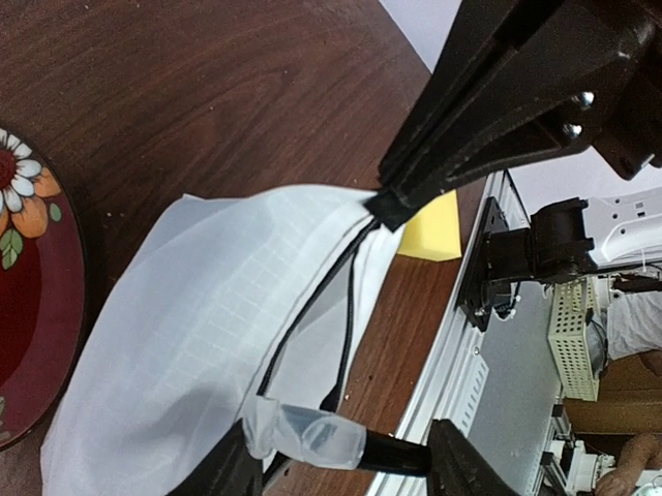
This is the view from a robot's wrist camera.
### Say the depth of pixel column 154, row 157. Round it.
18 cm

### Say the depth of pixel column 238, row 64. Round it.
22 cm

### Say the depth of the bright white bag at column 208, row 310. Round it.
9 cm

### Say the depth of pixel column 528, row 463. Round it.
50 cm

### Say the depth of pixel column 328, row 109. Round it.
28 cm

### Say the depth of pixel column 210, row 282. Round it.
9 cm

